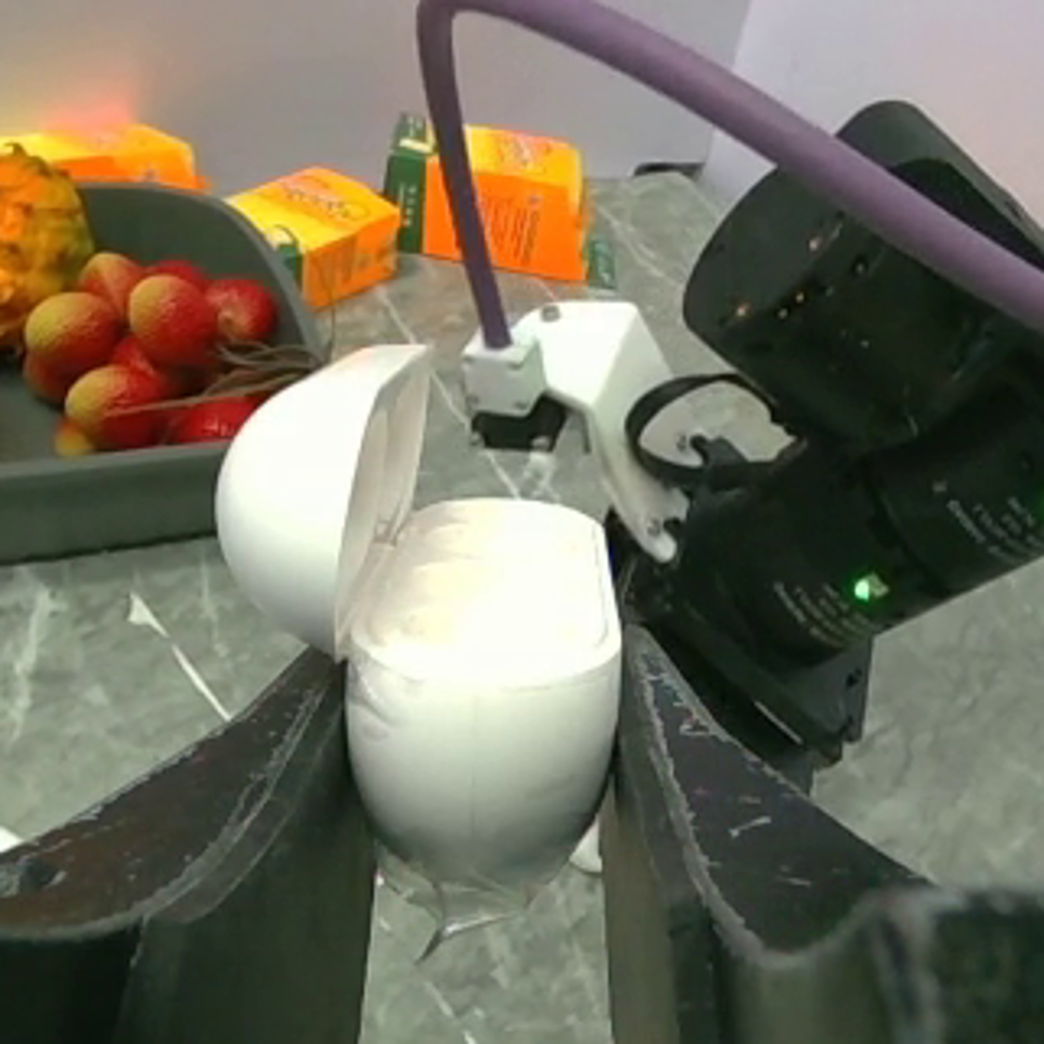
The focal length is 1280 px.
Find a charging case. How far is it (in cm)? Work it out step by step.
Location: (466, 609)
Edge pixels: (319, 373), (576, 841)
Apparent size = √((576 - 319)² + (841 - 373)²) = 534 px
Actual size ≈ 4.7 cm
Distance = focal length · actual size / apparent size = 1280 · 4.7 / 534 = 11.3 cm
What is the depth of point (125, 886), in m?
0.074
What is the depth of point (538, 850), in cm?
10.9
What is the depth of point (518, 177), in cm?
80.9
